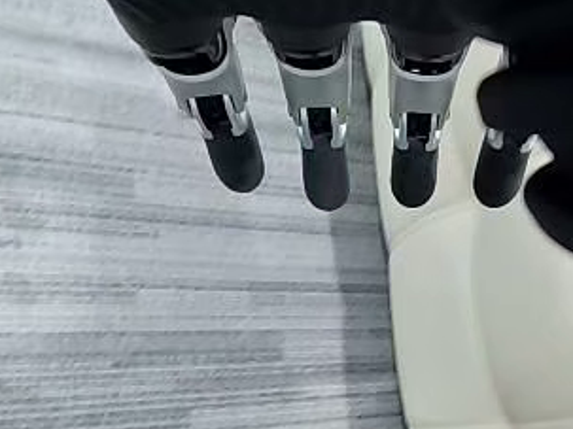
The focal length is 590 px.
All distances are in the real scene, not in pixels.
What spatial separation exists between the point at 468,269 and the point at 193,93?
35.7 cm

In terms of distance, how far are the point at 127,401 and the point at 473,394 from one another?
1.014 feet

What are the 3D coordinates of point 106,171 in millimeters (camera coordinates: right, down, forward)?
(-173, -38, 625)

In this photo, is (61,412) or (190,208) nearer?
(61,412)

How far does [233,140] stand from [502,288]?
30.7 cm

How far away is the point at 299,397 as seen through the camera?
57.8cm

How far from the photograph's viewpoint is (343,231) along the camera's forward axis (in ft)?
2.220

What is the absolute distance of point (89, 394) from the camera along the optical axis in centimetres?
53.1

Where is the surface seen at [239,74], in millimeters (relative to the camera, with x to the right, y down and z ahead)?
(-11, -33, 158)

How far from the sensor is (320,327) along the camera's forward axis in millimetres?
618

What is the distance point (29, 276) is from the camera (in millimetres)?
563

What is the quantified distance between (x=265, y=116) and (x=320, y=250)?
0.165m

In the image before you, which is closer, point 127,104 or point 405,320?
point 405,320

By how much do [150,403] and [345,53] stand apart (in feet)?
1.506

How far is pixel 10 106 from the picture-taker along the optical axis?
2.064 feet

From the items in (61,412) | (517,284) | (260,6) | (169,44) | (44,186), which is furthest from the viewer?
(44,186)

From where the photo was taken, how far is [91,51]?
2.219 ft

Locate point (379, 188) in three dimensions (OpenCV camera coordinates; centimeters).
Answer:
(11.1, -3.1, 71.2)

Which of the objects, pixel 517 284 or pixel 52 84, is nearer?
pixel 517 284

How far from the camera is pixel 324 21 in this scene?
0.098 m

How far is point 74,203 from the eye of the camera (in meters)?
0.602

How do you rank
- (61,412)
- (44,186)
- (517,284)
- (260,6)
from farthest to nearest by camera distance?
1. (44,186)
2. (61,412)
3. (517,284)
4. (260,6)

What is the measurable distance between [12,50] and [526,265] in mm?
533
